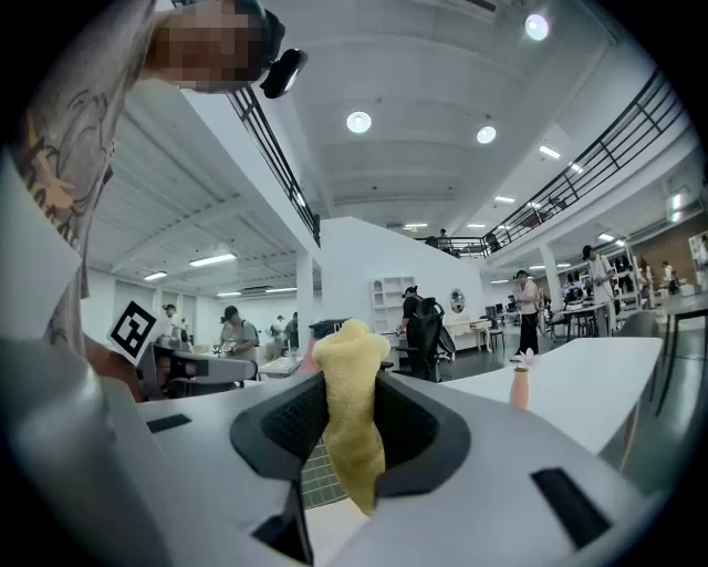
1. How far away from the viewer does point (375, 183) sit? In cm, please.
Its depth is about 546 centimeters.
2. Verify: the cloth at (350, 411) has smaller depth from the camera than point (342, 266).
Yes.
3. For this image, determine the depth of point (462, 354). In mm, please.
Somewhere near 3287 millimeters.
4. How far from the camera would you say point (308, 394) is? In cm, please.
Around 8 centimeters.
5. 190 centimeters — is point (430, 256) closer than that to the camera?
No.
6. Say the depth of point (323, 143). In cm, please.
It's roughly 376 centimeters from the lens.
